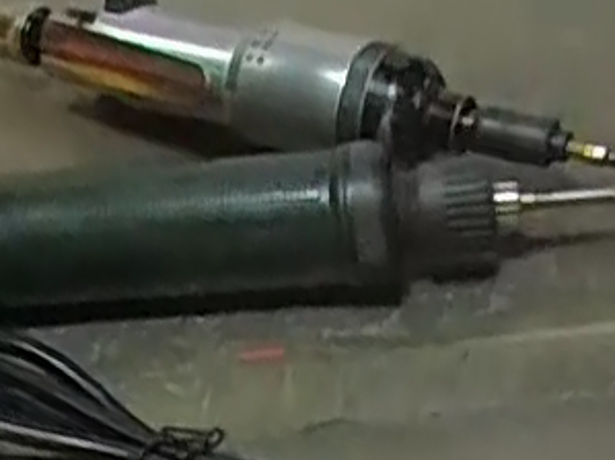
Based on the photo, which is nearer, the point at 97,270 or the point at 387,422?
the point at 387,422

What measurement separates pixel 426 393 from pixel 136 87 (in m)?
0.164

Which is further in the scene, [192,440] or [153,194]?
[153,194]

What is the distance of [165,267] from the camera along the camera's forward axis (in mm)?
358

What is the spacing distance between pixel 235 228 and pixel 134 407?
6.0cm

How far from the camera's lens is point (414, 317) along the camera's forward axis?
351 mm

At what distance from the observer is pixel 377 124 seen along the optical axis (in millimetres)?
380

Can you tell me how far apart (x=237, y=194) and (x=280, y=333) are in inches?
1.69

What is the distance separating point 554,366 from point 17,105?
0.244 metres

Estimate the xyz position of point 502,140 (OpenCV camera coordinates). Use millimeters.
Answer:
(60, -27, 371)

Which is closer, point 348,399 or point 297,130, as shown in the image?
point 348,399

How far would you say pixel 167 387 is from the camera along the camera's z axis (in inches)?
13.45

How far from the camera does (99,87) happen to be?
0.436m

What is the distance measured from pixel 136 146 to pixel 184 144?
0.020 metres

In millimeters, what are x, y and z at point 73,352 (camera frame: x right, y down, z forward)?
(-71, 37, 362)

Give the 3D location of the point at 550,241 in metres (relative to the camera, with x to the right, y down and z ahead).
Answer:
(0.073, 0.003, 0.360)

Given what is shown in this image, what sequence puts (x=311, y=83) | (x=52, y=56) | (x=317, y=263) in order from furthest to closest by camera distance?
(x=52, y=56) → (x=311, y=83) → (x=317, y=263)

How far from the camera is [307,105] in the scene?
0.393 metres

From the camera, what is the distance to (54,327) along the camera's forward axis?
1.200ft

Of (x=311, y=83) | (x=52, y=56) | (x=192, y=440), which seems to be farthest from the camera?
(x=52, y=56)

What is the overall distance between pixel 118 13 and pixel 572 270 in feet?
0.611

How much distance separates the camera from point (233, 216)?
0.351 metres

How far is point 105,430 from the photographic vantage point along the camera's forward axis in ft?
1.030
